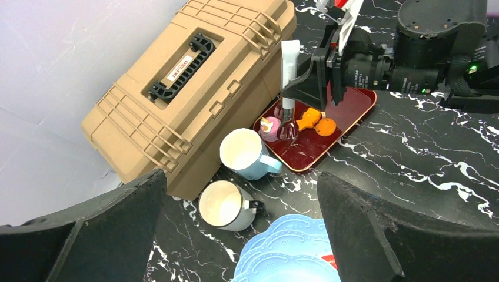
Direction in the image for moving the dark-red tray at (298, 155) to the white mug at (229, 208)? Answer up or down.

down

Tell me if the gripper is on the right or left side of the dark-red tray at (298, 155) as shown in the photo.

left

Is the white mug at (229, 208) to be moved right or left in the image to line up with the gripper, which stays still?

right

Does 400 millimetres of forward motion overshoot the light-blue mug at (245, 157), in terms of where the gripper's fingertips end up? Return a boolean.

true

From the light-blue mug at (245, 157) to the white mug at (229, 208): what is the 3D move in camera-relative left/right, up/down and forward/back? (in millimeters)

left: 27 millimetres, then down: 91 millimetres, then back: 10 millimetres

